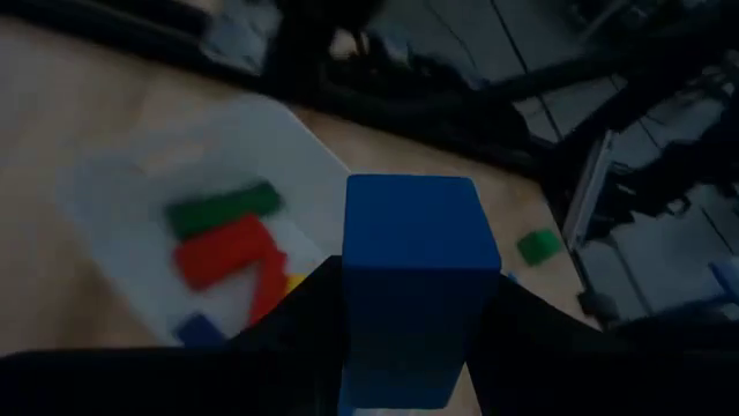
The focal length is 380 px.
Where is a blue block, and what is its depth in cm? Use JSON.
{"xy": [419, 255], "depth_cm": 7.3}
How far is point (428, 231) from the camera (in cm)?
7.8
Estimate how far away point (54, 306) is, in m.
0.21
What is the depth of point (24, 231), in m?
0.22
